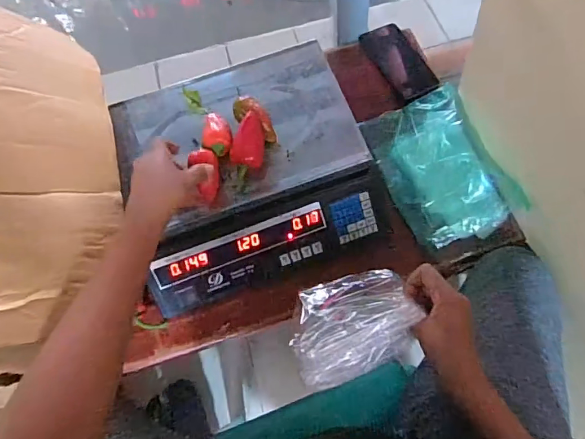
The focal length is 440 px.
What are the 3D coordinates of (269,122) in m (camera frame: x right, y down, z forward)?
(-0.031, -0.134, 0.600)

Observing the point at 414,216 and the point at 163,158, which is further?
the point at 414,216

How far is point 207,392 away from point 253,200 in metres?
0.612

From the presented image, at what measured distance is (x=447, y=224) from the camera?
2.020 feet

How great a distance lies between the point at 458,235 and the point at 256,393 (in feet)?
2.011

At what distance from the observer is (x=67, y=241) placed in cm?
48.5

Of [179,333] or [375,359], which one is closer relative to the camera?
[375,359]

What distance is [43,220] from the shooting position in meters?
0.474

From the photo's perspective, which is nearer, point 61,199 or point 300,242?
point 61,199

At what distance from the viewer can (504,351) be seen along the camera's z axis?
1.716 ft

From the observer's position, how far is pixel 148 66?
1244 millimetres

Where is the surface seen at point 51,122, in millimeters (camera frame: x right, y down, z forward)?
(-285, -117, 535)

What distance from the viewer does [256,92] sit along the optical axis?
63.8 centimetres

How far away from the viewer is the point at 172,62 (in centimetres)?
122.9

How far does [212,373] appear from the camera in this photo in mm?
1024

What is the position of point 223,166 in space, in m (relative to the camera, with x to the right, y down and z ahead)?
(-0.090, -0.071, 0.583)

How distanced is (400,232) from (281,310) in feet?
0.661

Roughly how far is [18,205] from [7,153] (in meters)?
0.070

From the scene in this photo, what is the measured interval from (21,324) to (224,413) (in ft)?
2.199

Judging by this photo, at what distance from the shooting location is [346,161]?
0.587 meters

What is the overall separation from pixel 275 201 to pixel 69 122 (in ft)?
0.891

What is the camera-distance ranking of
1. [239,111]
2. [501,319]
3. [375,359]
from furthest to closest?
[239,111], [501,319], [375,359]

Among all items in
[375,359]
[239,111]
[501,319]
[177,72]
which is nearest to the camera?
[375,359]
